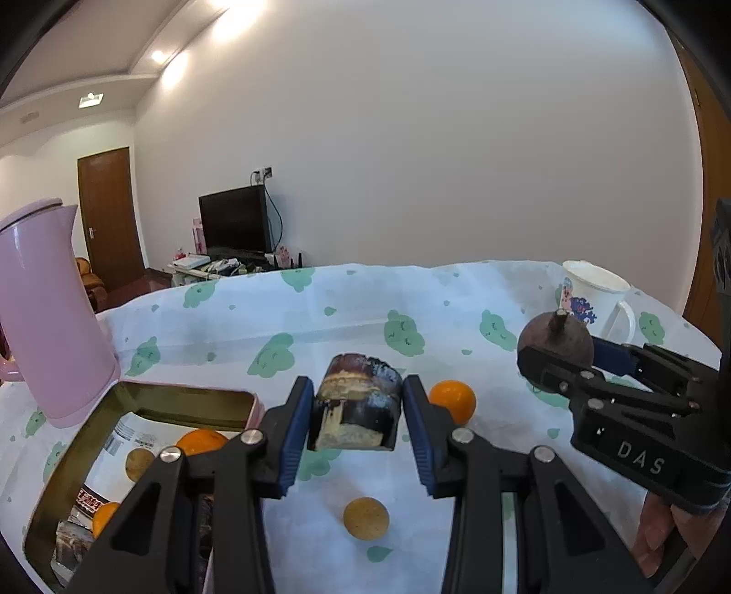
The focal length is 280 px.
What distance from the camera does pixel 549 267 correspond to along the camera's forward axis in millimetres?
376

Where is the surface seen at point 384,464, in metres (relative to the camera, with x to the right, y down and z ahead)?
(0.018, 0.104, 0.171)

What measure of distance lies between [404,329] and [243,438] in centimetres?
26.1

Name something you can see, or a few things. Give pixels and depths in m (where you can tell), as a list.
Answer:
- tin (64, 462)
- dark chunk (357, 411): 0.100 m

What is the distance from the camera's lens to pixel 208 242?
75.90 inches

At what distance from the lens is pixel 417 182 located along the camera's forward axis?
1.18 m

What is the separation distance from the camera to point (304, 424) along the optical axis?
0.10m

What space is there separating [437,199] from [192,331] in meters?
1.17

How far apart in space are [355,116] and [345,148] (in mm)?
188

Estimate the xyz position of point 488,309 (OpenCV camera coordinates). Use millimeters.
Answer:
(167, -4, 333)

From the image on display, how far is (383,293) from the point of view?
0.34 metres

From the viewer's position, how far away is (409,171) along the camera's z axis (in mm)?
1172

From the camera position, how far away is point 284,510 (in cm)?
13.8

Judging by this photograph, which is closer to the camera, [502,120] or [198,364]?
[198,364]

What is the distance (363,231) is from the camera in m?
1.42

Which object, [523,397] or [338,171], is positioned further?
[338,171]

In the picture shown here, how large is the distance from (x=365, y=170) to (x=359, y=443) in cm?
140.7

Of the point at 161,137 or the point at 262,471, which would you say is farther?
the point at 161,137
